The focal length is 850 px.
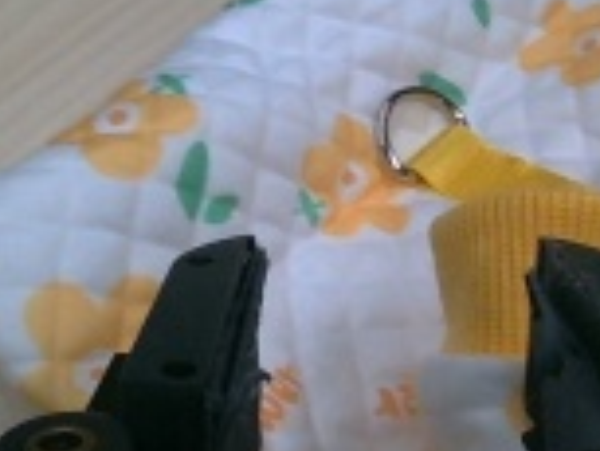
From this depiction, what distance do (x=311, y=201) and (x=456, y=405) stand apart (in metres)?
0.058

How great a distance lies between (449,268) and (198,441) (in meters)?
0.057

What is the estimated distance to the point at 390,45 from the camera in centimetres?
18.5

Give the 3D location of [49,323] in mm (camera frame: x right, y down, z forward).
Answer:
(-39, 15, 132)

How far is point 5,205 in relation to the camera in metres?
0.136

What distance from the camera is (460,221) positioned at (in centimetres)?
11.4

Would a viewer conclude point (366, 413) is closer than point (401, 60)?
Yes

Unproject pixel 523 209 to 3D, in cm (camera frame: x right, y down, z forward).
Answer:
(2.8, -0.2, 10.6)

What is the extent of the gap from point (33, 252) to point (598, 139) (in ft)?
0.389

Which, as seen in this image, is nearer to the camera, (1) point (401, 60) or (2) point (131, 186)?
(2) point (131, 186)

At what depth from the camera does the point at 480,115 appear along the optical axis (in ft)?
0.627

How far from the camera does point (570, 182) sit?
17.7cm

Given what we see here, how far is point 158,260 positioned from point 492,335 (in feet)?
0.194

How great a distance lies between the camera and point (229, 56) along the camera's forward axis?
16.7cm

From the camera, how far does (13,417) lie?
15.9cm

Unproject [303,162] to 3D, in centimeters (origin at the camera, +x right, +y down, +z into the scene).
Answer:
(0.1, -1.2, 16.4)

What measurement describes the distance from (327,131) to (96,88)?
2.49 inches

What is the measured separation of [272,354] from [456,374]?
4.0 cm

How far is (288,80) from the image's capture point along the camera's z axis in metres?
0.170

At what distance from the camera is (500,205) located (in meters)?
0.108
